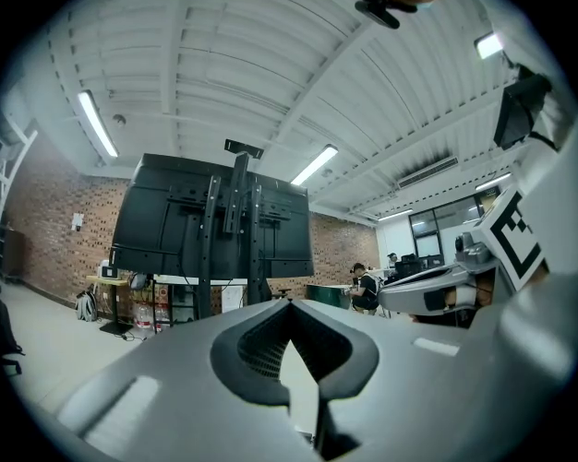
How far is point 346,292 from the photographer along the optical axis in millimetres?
2458

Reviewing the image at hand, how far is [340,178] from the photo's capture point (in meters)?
2.847

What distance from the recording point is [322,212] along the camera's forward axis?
3.773 metres

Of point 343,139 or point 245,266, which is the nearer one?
point 245,266

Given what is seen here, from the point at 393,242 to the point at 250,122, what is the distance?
5.536 metres

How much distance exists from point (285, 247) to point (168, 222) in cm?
65.6

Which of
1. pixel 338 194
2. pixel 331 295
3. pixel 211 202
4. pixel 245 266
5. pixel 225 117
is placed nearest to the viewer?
pixel 211 202

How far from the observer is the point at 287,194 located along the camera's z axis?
3.181ft

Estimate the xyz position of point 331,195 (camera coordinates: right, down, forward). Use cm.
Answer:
(114.4, -93.8, 356.4)

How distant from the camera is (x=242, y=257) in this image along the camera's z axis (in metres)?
0.672

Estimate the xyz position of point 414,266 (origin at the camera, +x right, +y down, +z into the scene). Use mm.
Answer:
(2089, 582, 1829)

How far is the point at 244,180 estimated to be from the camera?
28.30 inches

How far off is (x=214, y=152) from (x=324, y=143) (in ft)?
6.003

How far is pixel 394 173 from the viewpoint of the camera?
2.520 metres

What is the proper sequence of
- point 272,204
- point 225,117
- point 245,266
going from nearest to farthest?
point 245,266, point 272,204, point 225,117

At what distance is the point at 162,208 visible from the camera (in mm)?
551

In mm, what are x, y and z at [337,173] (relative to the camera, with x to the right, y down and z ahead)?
(898, -1063, 2398)

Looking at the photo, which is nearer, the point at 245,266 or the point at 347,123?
the point at 245,266

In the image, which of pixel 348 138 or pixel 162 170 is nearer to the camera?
pixel 162 170

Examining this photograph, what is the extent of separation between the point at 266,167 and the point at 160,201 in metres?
2.164

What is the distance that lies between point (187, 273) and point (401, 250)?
18.941ft

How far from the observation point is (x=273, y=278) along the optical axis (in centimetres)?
263.7

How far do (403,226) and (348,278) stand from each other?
281.8 centimetres
